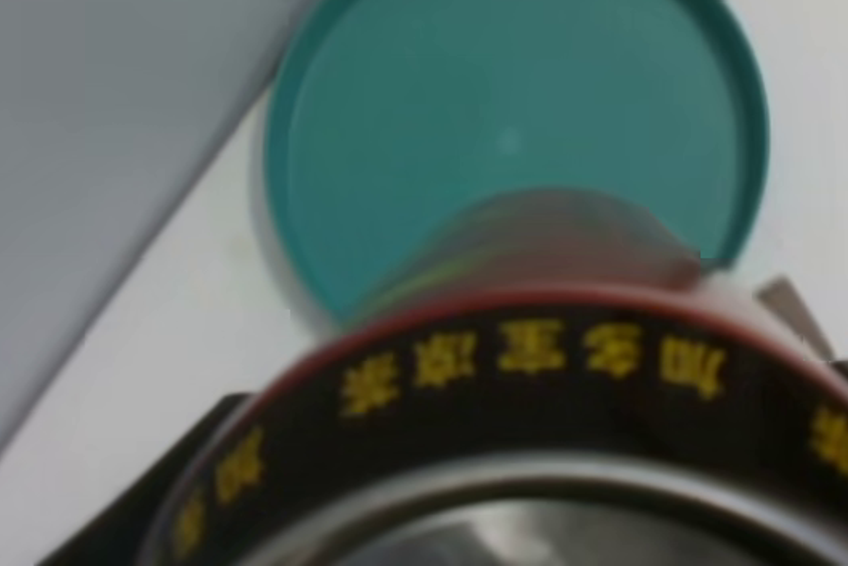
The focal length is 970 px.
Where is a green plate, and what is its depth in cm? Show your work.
Location: (515, 45)
Opposite edges: (267, 136), (753, 63)
Size in the image = √((753 - 267)² + (136 - 63)²) = 491 px
True size ≈ 21.6 cm
Distance = focal length · true size / size in the image = 970 · 21.6 / 491 = 42.7 cm
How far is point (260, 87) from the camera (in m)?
0.456
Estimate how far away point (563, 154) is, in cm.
43.4
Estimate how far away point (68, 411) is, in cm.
40.9
